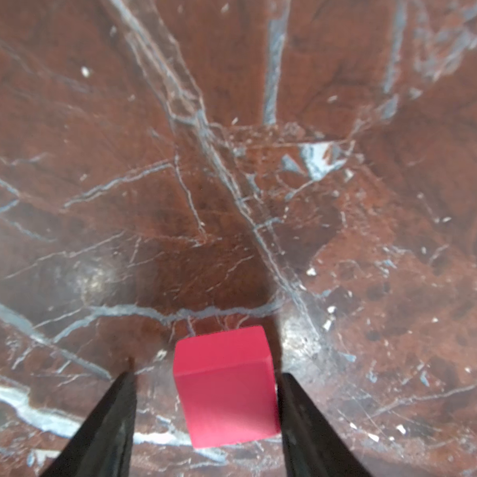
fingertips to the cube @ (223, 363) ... 21 mm
